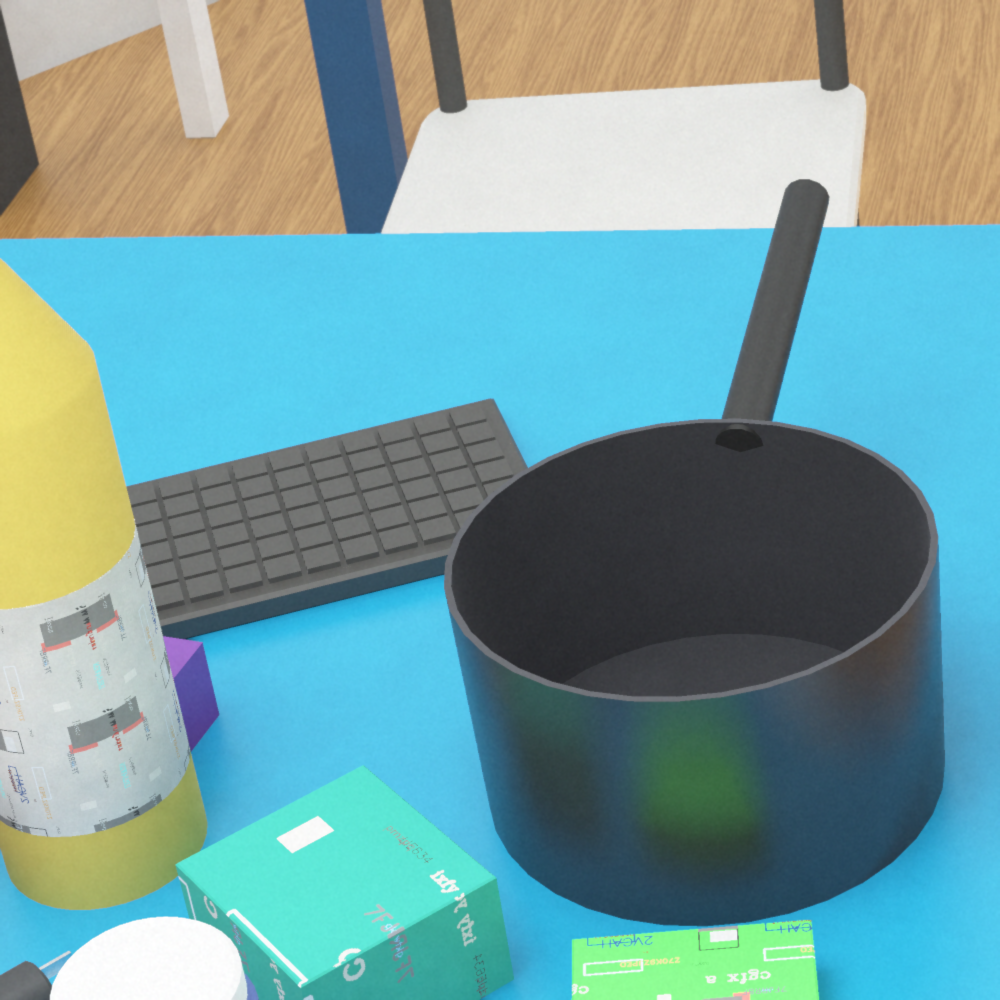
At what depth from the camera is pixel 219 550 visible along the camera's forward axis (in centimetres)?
139.2

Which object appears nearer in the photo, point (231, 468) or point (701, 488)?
point (701, 488)

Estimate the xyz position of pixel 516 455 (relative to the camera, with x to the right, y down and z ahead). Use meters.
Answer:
(0.008, -0.022, 1.434)

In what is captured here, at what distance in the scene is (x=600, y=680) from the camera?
4.216ft

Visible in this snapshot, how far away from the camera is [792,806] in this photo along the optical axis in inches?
43.96

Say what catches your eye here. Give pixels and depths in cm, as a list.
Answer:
- box [352, 901]: 110.4 cm

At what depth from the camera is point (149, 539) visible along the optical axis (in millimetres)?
1408

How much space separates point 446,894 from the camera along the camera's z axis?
1100 mm

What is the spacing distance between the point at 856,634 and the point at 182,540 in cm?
34.2

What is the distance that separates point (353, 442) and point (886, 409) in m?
0.269

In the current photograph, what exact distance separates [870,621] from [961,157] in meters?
2.472

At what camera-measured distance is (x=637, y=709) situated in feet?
3.567

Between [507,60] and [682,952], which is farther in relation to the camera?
[507,60]

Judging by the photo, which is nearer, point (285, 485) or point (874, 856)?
point (874, 856)

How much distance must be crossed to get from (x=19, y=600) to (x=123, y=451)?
1.315 feet

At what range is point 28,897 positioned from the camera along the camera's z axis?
121.7 centimetres

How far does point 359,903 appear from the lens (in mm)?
1103

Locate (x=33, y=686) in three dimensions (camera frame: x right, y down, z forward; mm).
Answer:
(-185, 74, 1142)
